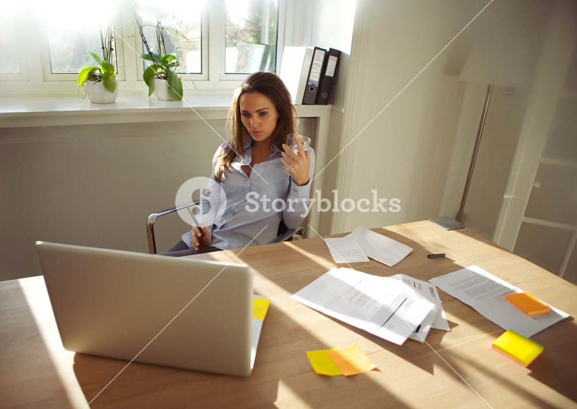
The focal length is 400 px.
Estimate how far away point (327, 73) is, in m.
2.201
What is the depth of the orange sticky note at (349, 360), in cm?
90.1
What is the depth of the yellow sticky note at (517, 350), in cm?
95.9
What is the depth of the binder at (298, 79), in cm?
217.6
